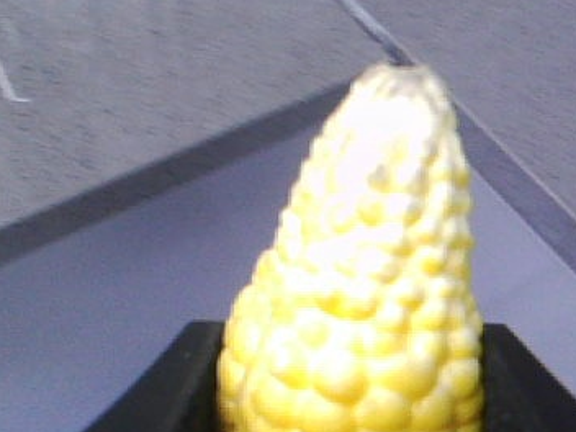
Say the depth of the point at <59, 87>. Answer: 638 mm.
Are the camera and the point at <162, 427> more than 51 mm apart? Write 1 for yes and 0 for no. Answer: 1
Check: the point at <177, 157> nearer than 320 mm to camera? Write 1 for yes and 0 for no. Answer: 0
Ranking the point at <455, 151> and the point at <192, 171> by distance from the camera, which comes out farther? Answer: The point at <192, 171>.
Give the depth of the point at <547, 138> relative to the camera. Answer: 609 mm.
